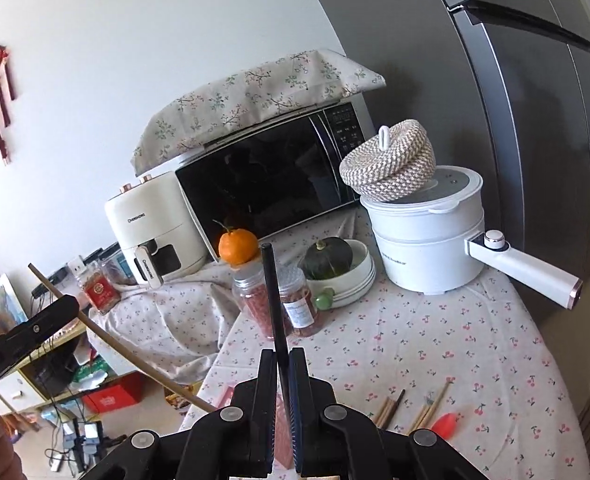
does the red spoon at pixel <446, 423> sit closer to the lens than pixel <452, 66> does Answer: Yes.
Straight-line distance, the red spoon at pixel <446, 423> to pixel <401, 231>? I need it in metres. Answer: 0.295 metres.
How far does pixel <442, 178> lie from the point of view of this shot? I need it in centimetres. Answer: 48.4 centimetres.
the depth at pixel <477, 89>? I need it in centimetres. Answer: 42.5 centimetres.
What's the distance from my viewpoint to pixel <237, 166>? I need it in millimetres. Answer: 635 millimetres.
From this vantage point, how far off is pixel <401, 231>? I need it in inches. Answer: 17.5 inches.
